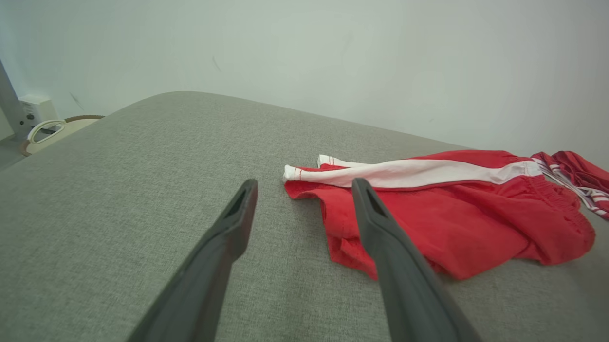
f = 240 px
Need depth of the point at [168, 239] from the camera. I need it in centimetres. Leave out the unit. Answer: 17.4
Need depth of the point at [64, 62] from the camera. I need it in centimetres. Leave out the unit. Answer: 55.2
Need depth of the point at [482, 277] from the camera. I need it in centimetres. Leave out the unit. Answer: 19.2
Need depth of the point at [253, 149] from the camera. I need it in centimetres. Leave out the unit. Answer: 27.6
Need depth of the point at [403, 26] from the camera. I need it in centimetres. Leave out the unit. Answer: 46.9
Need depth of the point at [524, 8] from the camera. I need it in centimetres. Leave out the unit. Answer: 43.4
